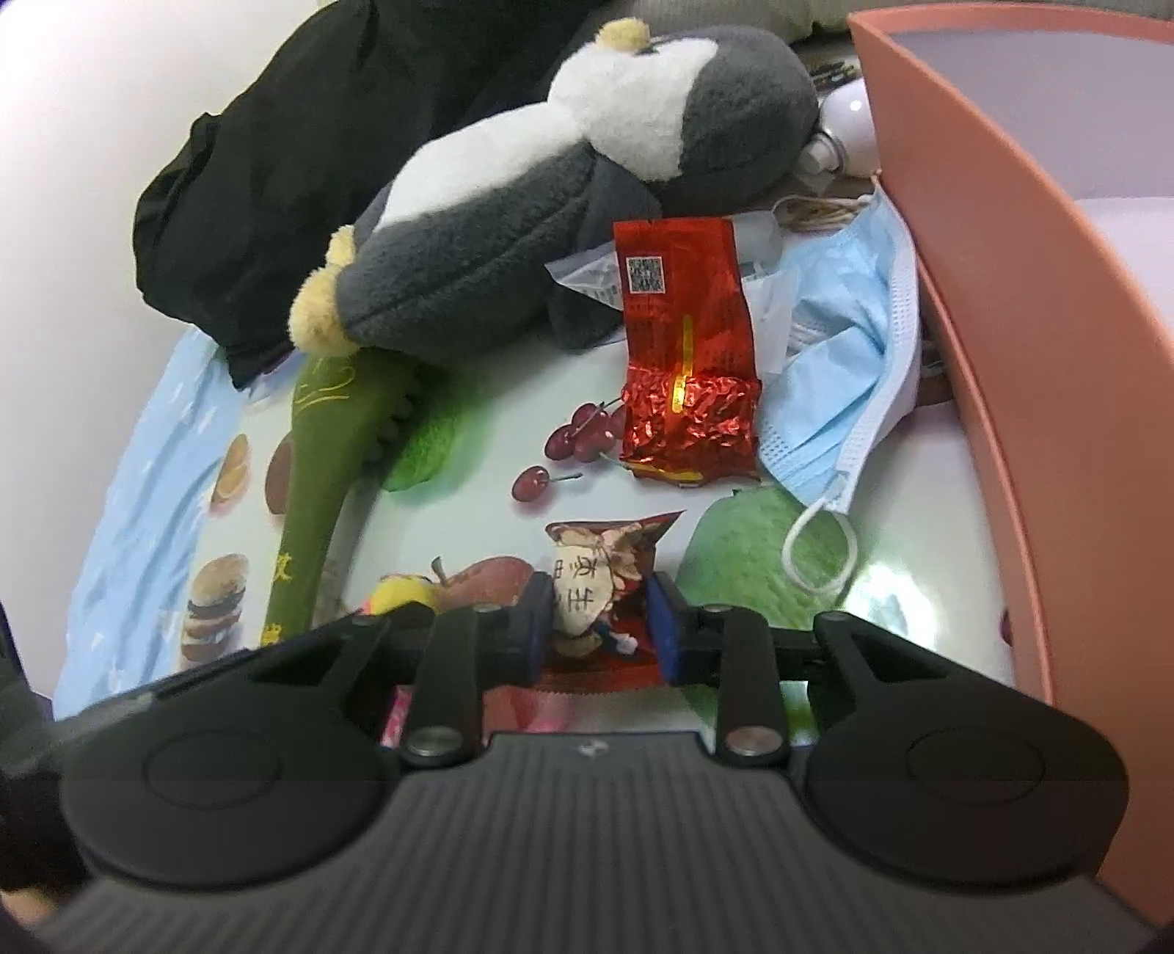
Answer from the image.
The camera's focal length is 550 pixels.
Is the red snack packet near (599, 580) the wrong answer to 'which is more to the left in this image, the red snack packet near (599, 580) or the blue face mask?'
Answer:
no
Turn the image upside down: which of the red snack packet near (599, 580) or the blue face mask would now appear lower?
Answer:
the blue face mask
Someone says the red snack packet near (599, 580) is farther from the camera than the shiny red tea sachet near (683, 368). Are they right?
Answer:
no
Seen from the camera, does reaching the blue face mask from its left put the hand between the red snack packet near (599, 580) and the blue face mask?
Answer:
yes
